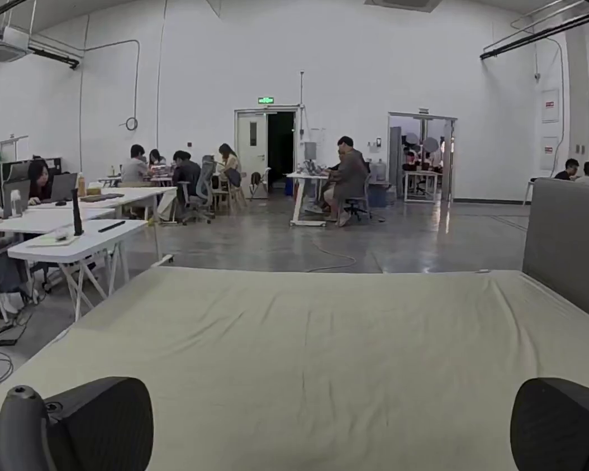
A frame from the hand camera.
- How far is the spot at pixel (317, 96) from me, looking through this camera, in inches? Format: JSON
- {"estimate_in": 263.5}
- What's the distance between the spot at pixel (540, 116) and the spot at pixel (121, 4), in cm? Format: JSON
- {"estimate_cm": 1135.4}
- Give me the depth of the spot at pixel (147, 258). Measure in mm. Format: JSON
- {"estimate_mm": 3290}
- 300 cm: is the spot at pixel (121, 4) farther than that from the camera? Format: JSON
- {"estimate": true}
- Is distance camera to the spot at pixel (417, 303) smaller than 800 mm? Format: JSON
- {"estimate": false}
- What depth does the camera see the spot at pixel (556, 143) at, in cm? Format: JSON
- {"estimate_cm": 554.8}
